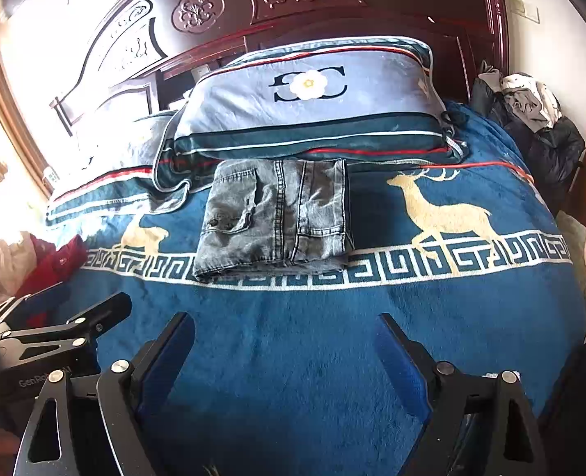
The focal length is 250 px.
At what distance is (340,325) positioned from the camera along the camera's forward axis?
0.905ft

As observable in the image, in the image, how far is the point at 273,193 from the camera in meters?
0.38

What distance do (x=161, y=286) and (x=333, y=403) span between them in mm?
309

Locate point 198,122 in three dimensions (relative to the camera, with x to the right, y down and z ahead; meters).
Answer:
(-0.227, -0.285, 0.543)

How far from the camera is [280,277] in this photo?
0.34 m

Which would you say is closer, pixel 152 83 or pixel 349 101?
pixel 349 101

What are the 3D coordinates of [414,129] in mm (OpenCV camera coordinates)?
(242, -214, 424)

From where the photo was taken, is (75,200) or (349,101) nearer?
(349,101)

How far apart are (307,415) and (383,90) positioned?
0.58m

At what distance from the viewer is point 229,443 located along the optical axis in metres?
0.19

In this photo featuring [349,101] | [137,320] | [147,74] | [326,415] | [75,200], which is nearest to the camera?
[326,415]

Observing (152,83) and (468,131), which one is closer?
(468,131)

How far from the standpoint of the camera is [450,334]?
23.2 cm

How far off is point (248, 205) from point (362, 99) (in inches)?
13.21

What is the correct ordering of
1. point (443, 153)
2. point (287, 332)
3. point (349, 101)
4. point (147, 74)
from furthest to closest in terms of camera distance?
point (147, 74), point (349, 101), point (443, 153), point (287, 332)

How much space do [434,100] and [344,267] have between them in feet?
1.59

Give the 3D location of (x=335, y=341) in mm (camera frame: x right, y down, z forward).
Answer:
(49, 115, 263)

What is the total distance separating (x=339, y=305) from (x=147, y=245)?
383 mm

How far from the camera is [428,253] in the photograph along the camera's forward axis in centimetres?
31.5

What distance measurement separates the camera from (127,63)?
72.1cm

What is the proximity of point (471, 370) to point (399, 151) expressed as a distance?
39.7 cm

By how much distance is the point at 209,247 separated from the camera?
0.33m

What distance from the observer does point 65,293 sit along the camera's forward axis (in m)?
0.39
